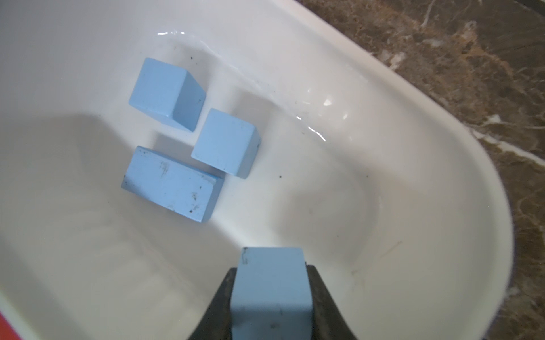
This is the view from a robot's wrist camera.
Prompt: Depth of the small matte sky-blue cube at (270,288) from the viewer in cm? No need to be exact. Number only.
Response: 7

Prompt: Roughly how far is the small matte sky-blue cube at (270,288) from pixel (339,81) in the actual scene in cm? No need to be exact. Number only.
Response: 9

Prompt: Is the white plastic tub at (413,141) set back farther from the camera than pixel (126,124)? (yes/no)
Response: no

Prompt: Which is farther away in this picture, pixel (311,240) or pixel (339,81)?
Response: pixel (311,240)

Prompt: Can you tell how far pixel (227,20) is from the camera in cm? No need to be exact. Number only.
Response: 12

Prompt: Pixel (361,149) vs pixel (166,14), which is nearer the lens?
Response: pixel (361,149)

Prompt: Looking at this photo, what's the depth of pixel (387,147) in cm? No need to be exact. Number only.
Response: 10

